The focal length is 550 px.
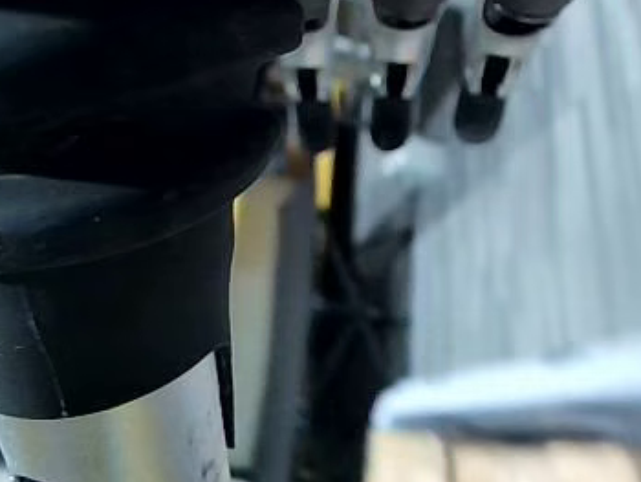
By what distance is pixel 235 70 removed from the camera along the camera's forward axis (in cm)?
6.0

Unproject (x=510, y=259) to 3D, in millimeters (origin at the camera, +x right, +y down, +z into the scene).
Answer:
(412, 40, 1195)

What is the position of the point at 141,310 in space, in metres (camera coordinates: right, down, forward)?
(-0.021, 0.008, 0.067)

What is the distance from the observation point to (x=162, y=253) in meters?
0.065

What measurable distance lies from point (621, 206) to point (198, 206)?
39.90 inches

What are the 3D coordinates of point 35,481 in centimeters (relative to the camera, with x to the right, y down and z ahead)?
(-3.9, 3.3, 7.9)

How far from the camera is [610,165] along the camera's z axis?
37.97 inches

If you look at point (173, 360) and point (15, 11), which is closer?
point (15, 11)

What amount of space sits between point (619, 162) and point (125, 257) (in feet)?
3.428

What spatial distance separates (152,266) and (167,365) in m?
0.016

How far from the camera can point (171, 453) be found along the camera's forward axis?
80 mm

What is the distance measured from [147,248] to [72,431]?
0.027 m

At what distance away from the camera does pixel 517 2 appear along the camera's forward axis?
109mm

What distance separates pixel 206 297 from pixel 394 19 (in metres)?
0.090

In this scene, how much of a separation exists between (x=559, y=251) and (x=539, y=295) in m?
0.097

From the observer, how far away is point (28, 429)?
0.073m

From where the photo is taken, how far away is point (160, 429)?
3.02 inches

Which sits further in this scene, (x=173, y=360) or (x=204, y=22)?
(x=173, y=360)

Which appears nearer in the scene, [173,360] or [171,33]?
[171,33]

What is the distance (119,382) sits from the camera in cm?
7.0

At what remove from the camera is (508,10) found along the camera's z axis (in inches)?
4.50
